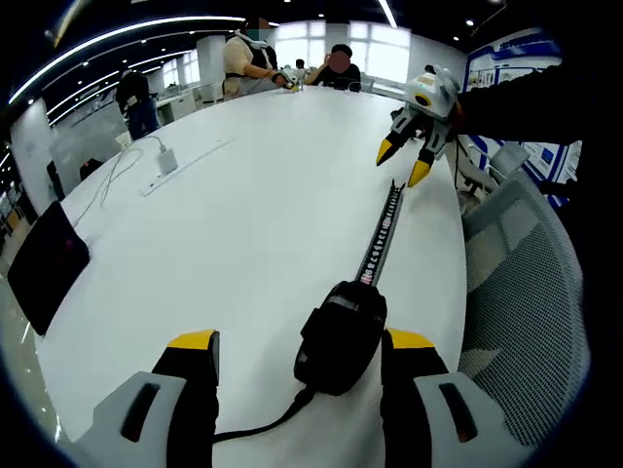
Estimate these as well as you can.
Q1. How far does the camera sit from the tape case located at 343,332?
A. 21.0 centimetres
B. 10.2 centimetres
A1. B

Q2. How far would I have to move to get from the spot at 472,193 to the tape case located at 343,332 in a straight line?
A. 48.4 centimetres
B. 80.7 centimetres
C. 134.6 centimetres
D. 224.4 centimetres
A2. D

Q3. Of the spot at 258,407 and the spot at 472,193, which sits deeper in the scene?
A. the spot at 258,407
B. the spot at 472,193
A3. B

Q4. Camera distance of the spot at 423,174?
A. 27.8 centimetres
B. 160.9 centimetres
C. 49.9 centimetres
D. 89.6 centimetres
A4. A

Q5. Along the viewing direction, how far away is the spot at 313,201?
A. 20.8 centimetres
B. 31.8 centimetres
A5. B

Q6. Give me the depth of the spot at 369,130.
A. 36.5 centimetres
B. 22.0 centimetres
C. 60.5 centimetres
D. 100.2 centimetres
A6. C

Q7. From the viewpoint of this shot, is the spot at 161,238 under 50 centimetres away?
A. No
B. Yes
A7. B

